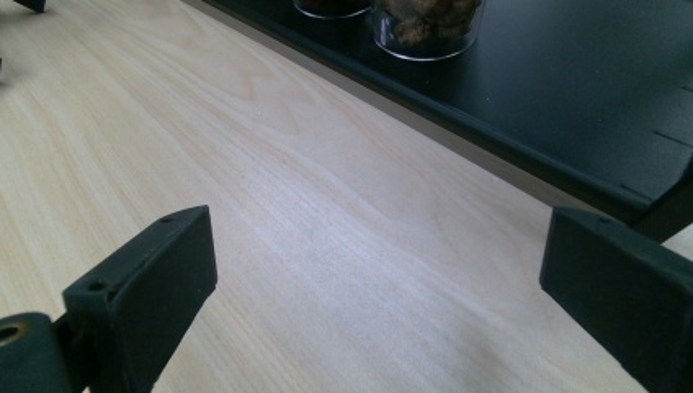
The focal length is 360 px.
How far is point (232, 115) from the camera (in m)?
0.201
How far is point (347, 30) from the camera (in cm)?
22.8
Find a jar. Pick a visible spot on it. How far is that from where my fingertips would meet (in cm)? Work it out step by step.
Where the fingertips would meet: at (374, 216), depth ≈ 11.2 cm
Jar: at (424, 28), depth ≈ 19.1 cm
Ahead = object depth − fingertip depth = 19.1 − 11.2 = 7.9 cm
Right of the fingertips ≈ 3.3 cm
Down from the fingertips ≈ -9.7 cm
Distance = √(ahead² + right² + down²) = √(7.9² + 3.3² + (-9.7)²) = 12.9 cm
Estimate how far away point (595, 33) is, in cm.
21.0
